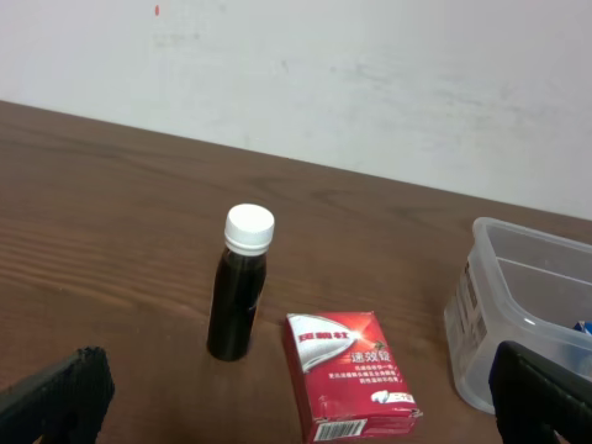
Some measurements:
distance from fingertips to the bottle, in inches?
About 6.2 inches straight-line.

For a straight-on approach to the red carton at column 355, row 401, what lateral and vertical repositioning does the gripper need first, in inches?
1.6 inches to the right and 5.2 inches down should do it.

Tell me the distance between the camera and the red carton. (in inches)
Roughly 9.6 inches from the viewpoint.

